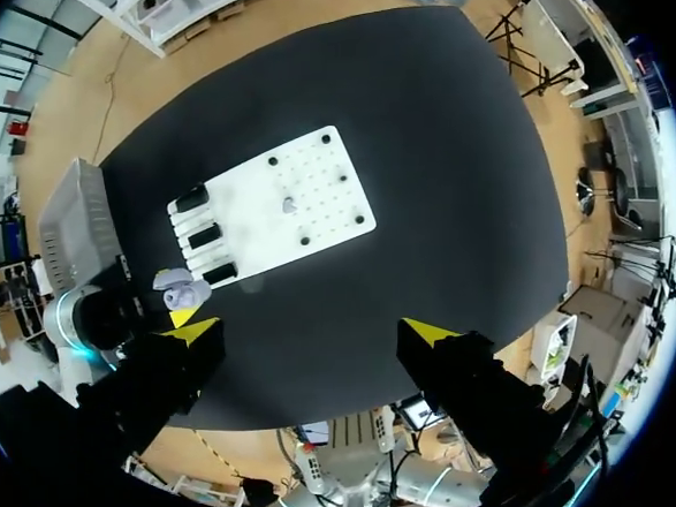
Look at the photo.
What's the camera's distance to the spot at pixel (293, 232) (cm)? 33.2 centimeters
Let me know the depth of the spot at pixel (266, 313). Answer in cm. 36.3 centimeters
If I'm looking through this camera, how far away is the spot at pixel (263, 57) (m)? 0.286 meters
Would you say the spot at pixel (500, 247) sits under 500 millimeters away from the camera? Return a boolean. true
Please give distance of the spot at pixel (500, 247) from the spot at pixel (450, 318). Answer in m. 0.144 meters
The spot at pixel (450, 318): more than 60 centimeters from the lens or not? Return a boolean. false
